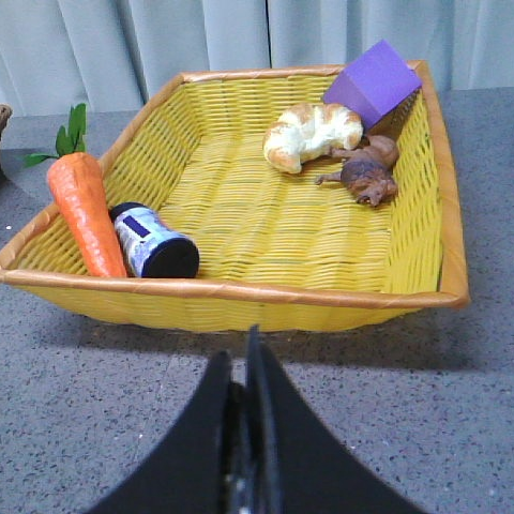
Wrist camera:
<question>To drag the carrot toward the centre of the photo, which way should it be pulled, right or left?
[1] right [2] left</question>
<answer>[1] right</answer>
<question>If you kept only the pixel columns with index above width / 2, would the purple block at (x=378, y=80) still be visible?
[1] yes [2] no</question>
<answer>[1] yes</answer>
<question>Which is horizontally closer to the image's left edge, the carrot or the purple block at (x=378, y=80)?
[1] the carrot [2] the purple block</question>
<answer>[1] the carrot</answer>
